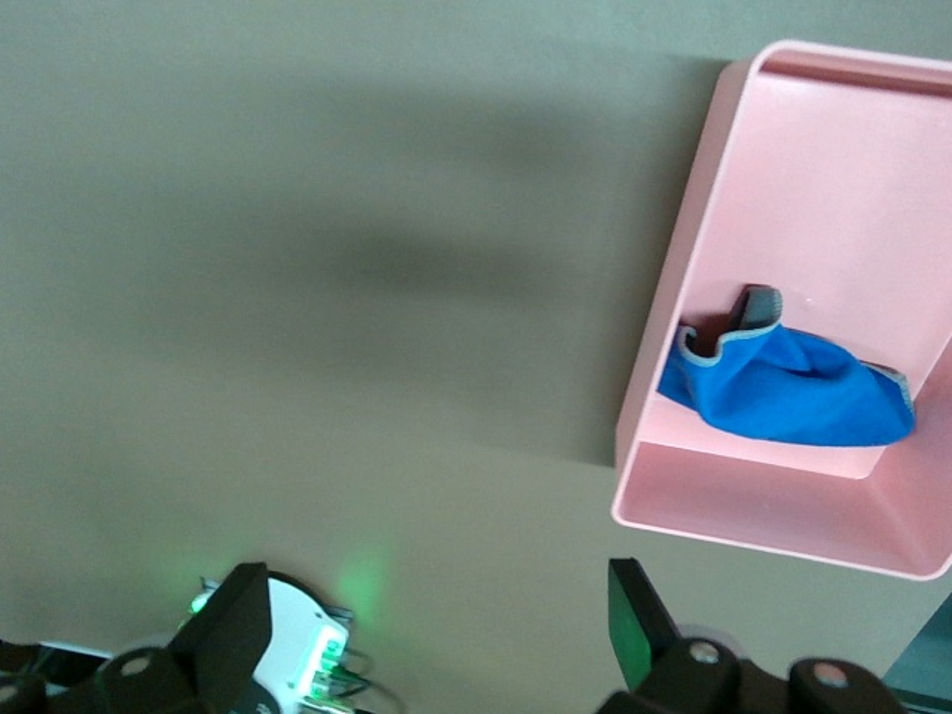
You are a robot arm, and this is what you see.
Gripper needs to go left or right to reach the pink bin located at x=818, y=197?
Right!
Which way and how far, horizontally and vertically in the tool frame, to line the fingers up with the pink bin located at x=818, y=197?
You'd move 250mm right and 145mm up.
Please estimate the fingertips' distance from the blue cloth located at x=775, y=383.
Close to 341mm.
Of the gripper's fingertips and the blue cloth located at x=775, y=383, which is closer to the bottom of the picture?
The gripper's fingertips are closer to the bottom edge than the blue cloth located at x=775, y=383.
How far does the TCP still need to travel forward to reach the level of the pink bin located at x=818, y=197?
251mm or so.
